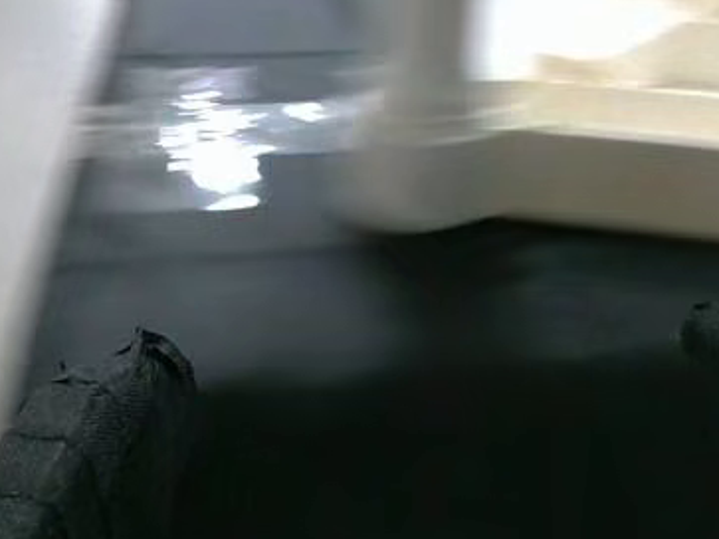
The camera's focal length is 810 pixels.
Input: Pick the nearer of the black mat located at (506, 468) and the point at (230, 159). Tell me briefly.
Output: The black mat located at (506, 468) is nearer.
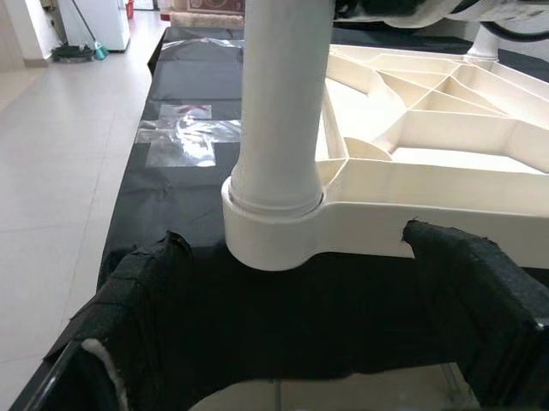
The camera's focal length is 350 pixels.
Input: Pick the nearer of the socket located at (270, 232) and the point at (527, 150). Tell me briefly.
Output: The socket located at (270, 232) is nearer.
